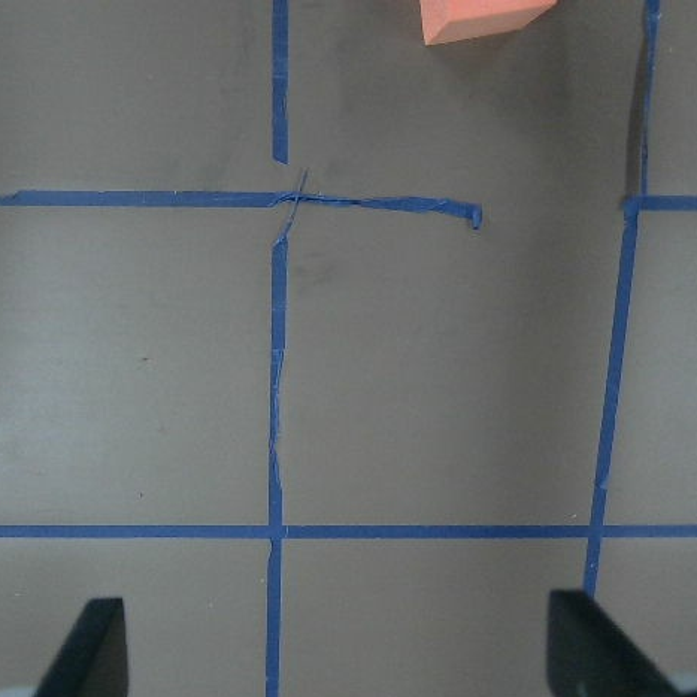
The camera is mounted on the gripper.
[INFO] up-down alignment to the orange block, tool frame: Up by 22.2 cm
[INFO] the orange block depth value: 39.7 cm
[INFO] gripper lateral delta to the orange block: Right by 8.5 cm
